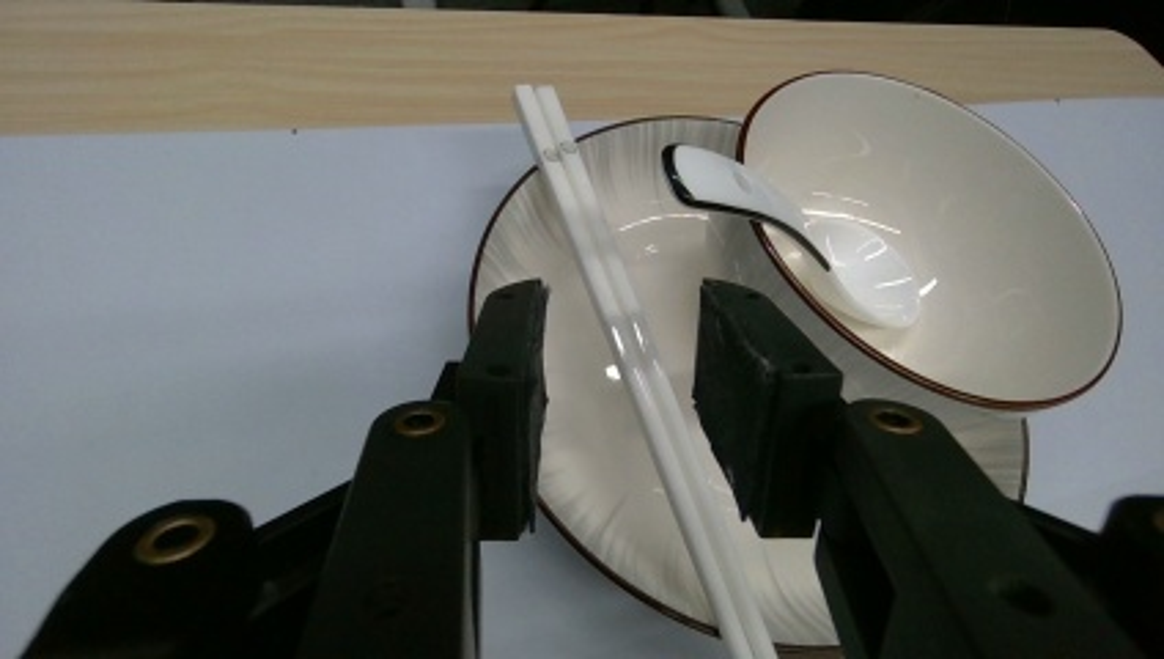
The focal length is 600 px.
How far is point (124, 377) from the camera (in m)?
0.168
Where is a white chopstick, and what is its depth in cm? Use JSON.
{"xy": [539, 108], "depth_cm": 20.2}
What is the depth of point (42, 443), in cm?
15.6
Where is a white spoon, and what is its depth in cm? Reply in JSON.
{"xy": [866, 284], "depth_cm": 20.5}
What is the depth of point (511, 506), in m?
0.080
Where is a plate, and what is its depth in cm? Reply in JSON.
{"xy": [599, 487], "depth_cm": 17.5}
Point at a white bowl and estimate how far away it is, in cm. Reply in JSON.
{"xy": [879, 155], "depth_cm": 20.3}
